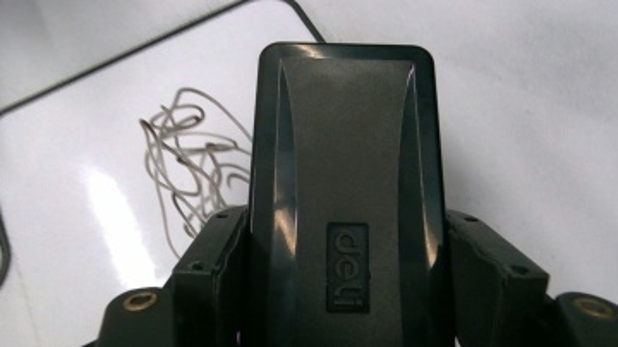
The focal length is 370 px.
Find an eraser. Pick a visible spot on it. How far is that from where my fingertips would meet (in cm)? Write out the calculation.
Where the fingertips would meet: pixel (332, 227), depth ≈ 11.2 cm
Eraser: pixel (344, 224), depth ≈ 7.9 cm
Forward = object depth - fingertip depth = 7.9 - 11.2 = -3.3 cm
Right of the fingertips ≈ 0.0 cm
Down from the fingertips ≈ -0.3 cm
Straight-line distance = √(forward² + right² + down²) = √((-3.3)² + 0.0² + (-0.3)²) = 3.3 cm
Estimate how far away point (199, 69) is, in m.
0.173
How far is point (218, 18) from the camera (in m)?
0.182
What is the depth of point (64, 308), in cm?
14.2
